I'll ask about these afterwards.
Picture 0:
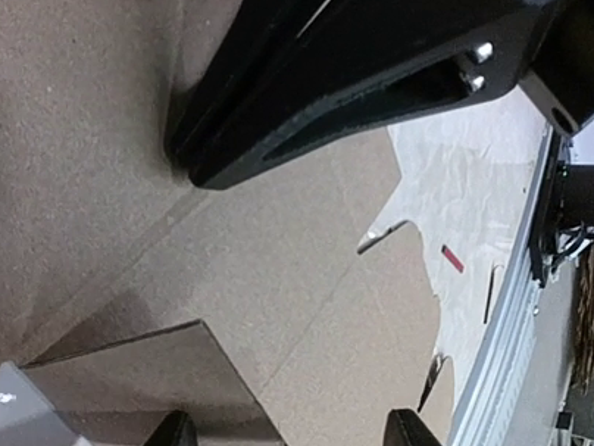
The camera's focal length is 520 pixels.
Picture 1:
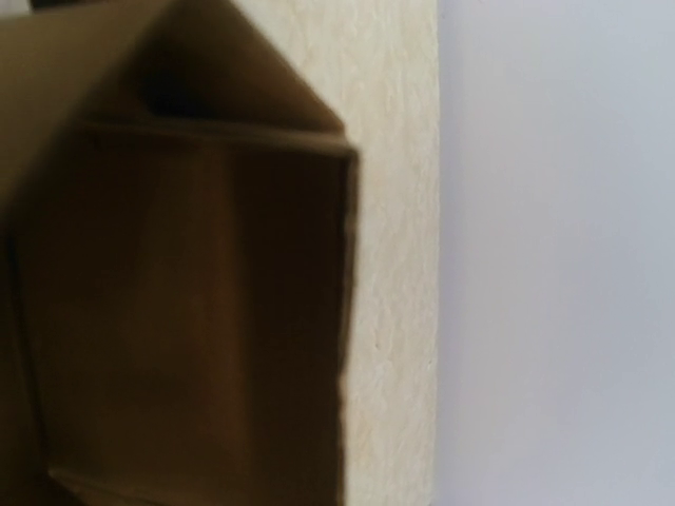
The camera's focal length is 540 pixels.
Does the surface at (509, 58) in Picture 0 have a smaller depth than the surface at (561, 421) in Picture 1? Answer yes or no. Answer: Yes
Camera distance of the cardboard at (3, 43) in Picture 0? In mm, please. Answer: About 80 mm
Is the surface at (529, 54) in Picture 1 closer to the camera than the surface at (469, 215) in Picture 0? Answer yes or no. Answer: No
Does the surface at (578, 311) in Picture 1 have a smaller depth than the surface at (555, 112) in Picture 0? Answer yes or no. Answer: No
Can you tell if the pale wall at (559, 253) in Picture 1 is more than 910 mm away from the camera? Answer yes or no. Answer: No
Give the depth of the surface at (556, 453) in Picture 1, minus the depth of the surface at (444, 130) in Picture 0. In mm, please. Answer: 275 mm
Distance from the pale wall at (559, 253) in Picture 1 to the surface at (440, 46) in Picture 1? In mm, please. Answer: About 211 mm
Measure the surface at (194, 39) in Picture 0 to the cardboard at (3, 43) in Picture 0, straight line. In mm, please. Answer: About 49 mm
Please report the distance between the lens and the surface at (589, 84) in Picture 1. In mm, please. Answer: About 398 mm
